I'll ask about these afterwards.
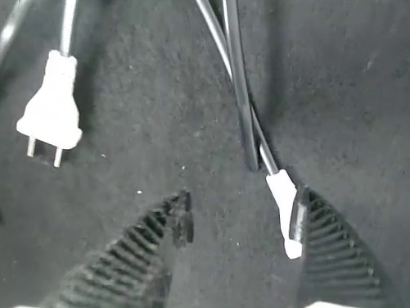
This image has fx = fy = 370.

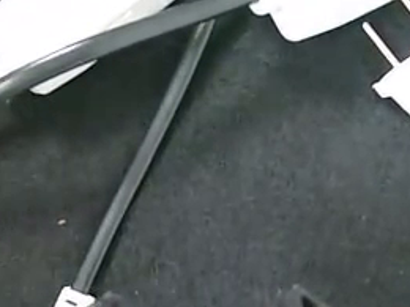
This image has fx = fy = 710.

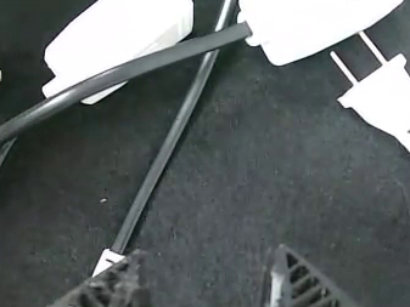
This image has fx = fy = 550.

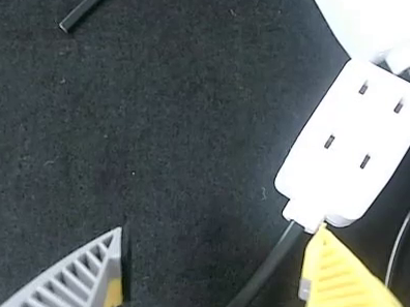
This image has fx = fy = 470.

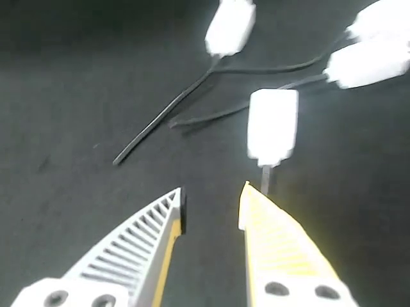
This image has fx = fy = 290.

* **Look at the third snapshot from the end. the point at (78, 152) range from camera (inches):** 7.8
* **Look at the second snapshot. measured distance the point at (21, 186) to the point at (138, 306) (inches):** 1.8
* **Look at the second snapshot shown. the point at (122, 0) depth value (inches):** 6.9
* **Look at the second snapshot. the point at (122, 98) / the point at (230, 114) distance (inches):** 1.2
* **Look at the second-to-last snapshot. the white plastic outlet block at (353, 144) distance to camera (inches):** 6.1
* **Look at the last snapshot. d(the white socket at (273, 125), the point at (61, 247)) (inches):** 6.6
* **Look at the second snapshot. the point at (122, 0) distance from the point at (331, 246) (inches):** 3.3
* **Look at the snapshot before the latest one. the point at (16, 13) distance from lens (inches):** 7.7
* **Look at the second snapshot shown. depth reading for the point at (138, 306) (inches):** 7.4
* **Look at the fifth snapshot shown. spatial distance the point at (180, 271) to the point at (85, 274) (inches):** 4.3
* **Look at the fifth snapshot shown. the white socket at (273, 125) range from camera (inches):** 8.0
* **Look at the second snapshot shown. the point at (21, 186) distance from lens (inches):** 7.6
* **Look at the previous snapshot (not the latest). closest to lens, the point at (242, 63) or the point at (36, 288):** point at (36, 288)
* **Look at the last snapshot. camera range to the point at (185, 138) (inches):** 9.0
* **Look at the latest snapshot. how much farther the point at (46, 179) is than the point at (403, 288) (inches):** 2.8
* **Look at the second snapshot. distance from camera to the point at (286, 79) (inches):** 7.8
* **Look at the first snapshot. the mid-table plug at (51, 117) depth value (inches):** 6.2
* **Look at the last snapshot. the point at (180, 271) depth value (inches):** 7.1
